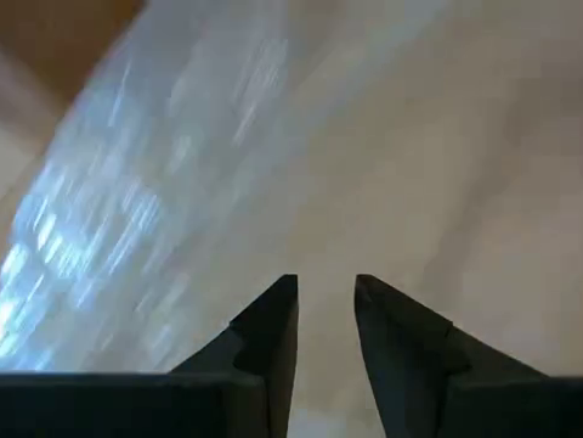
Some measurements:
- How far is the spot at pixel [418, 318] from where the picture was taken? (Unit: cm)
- Around 7.7 centimeters.
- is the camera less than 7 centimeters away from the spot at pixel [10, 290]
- no
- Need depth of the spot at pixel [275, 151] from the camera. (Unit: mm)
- The camera is 179 millimeters from the spot at pixel [275, 151].
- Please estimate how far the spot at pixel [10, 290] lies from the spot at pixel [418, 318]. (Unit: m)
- They're about 0.175 meters apart.
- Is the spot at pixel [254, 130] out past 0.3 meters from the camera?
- no
